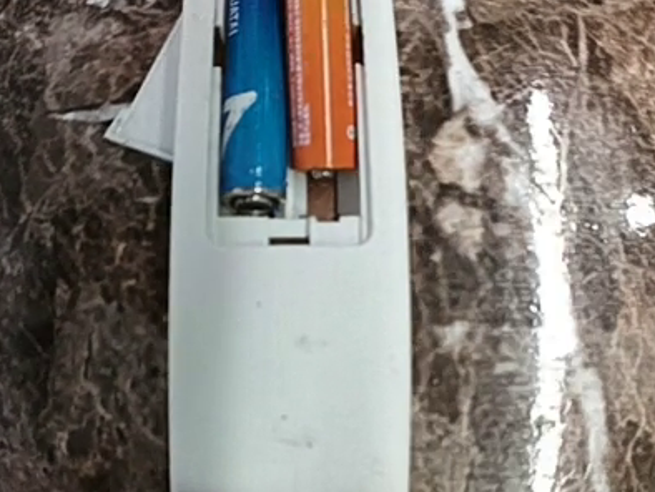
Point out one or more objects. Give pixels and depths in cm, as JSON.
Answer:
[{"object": "blue battery", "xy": [253, 92], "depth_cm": 8.6}, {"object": "orange battery", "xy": [321, 47], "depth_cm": 8.6}, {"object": "remote control", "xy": [290, 408], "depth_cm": 7.7}]

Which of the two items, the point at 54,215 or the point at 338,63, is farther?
the point at 54,215

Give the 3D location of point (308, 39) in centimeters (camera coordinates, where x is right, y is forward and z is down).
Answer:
(-0.3, 8.6, -3.3)

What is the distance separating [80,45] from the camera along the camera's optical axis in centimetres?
11.6

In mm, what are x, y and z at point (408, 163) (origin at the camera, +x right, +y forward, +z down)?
(15, 106, -16)

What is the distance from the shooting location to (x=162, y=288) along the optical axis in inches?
4.08

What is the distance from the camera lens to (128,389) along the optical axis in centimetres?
10.0

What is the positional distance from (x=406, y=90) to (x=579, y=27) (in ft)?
0.142

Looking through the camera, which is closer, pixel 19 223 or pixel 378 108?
pixel 378 108

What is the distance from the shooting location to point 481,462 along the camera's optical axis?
95 millimetres

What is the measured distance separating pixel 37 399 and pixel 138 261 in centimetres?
3.5

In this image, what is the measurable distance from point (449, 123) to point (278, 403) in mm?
63

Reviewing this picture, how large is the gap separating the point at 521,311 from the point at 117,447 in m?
0.080

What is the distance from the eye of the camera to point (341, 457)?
0.076 metres

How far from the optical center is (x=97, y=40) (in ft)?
0.379

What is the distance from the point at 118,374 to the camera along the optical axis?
0.101 meters

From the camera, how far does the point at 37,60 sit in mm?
116
